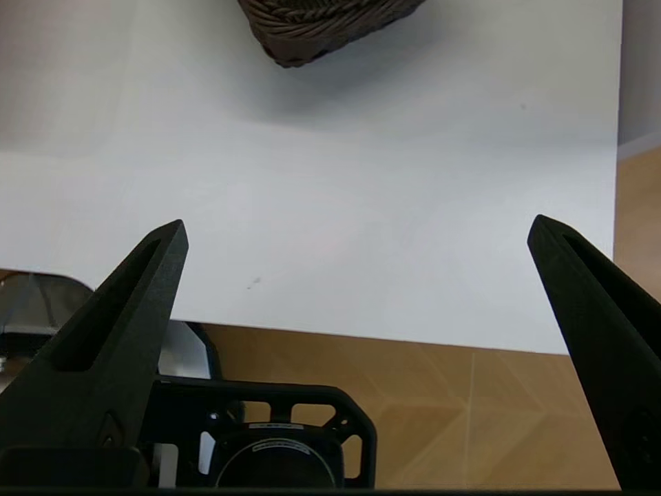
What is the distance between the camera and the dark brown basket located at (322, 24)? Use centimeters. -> 29.0 cm
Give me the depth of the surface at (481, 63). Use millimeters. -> 397 mm
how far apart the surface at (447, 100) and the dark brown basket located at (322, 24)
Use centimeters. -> 14.6 cm
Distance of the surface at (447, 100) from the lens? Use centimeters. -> 38.8 cm
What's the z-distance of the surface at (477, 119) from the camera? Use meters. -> 0.390 m
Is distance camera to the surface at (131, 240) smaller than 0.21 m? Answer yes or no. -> no
